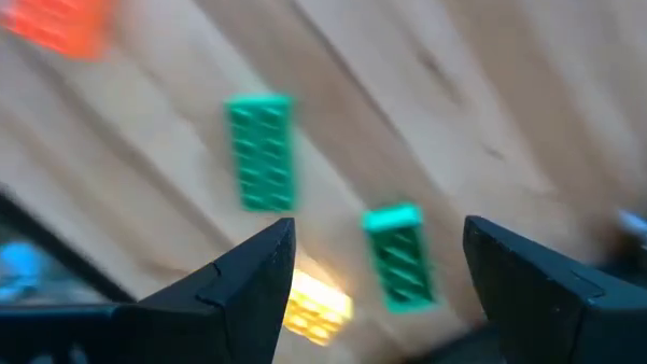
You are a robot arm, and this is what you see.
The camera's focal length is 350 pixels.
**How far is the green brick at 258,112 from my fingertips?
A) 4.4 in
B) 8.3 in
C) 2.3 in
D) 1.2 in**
A)

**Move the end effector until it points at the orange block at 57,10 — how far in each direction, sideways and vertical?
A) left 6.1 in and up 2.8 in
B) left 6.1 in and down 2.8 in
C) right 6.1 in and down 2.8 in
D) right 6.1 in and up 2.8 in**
A)

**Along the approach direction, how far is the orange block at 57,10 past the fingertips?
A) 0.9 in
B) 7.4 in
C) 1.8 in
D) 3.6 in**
D)

